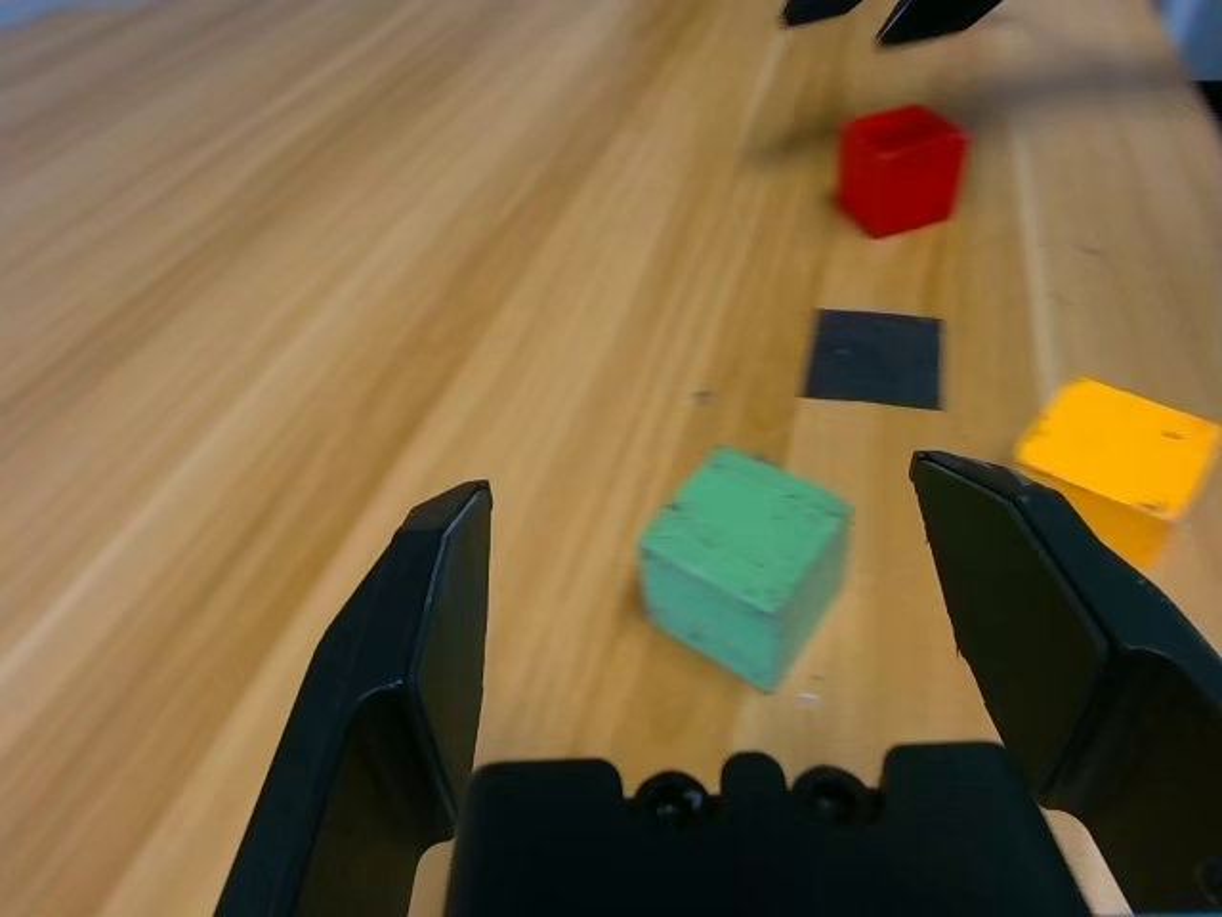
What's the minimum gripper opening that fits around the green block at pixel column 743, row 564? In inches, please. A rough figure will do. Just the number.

2

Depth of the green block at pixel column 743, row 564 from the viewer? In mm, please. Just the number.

180

